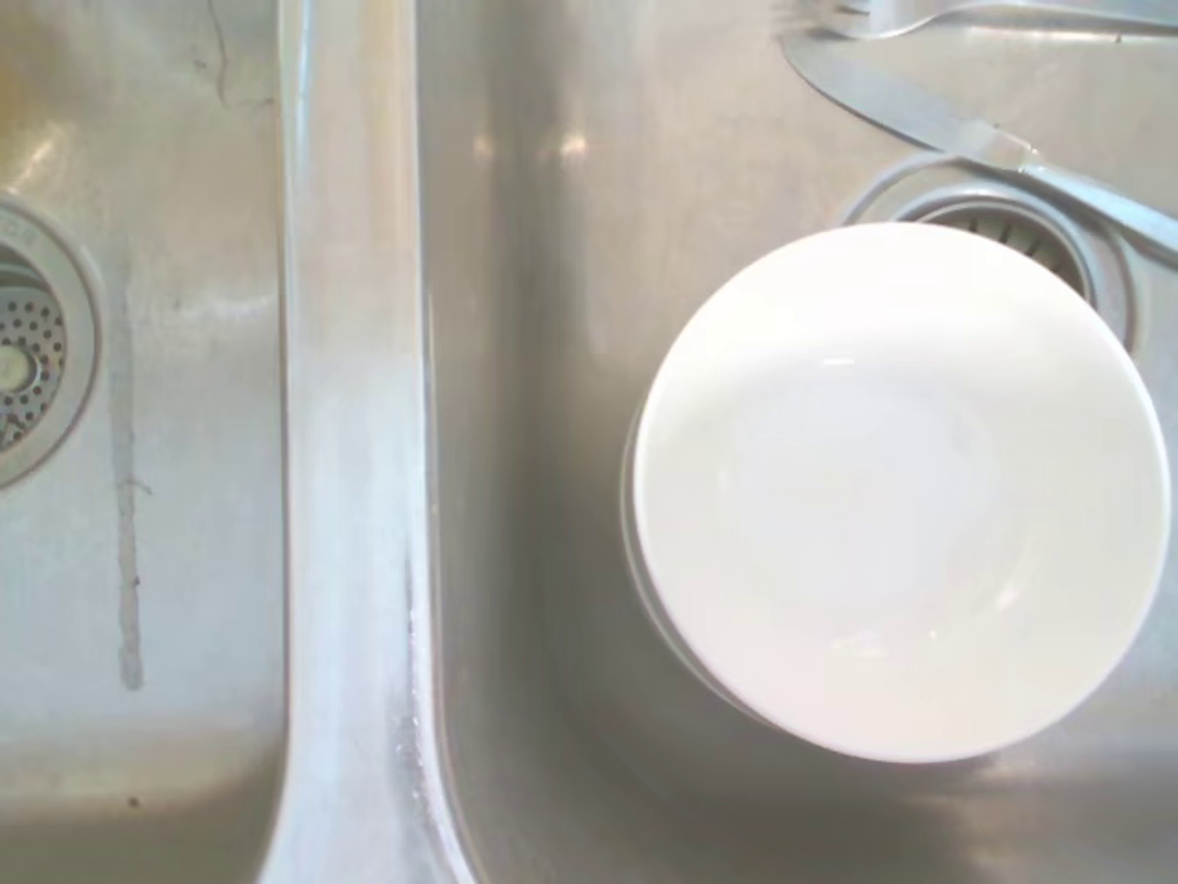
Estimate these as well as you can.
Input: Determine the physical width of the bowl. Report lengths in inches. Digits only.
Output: 5.8
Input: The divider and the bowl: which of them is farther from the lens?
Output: bowl
